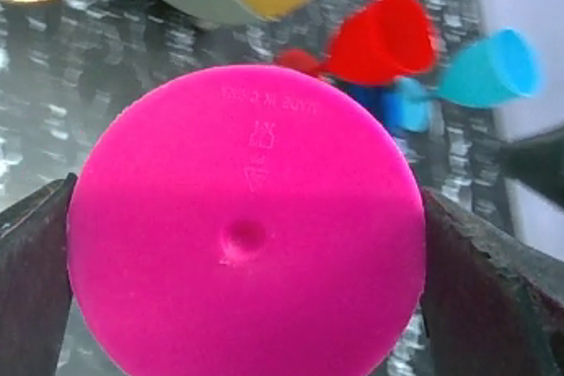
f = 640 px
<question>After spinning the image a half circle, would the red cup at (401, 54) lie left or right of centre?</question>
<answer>Left</answer>
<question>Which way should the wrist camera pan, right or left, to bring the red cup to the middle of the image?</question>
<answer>Right</answer>
